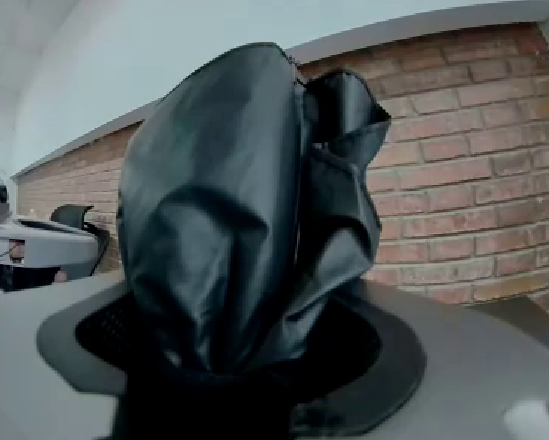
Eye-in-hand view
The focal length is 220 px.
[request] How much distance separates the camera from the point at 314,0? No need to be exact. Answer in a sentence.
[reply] The z-distance from the camera to the point at 314,0 is 38 centimetres.
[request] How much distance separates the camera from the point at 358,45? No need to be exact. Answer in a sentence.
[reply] The z-distance from the camera to the point at 358,45 is 44 centimetres.
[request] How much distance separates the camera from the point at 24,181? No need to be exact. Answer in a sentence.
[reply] The z-distance from the camera to the point at 24,181 is 196 centimetres.
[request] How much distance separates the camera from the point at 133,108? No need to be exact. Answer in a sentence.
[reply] The z-distance from the camera to the point at 133,108 is 66 centimetres.
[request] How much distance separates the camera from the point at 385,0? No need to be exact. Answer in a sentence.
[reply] The z-distance from the camera to the point at 385,0 is 33 centimetres.
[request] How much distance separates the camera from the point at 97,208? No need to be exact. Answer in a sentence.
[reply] The z-distance from the camera to the point at 97,208 is 104 centimetres.
